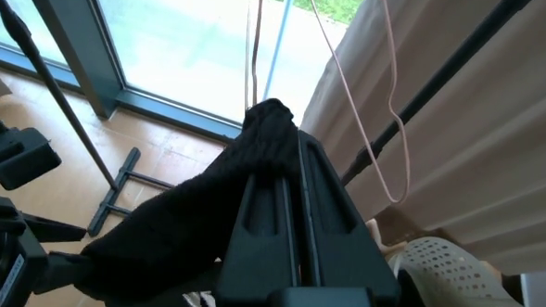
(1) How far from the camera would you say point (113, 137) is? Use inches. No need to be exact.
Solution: 53 in
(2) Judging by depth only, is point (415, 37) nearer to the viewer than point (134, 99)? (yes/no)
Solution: yes
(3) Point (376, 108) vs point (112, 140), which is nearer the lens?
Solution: point (376, 108)
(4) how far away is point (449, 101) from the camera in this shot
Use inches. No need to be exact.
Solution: 24 in
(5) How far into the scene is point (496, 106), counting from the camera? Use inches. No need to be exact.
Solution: 23 in
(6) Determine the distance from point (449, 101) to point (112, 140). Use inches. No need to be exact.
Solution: 51 in
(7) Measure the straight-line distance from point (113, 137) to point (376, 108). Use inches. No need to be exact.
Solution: 46 in
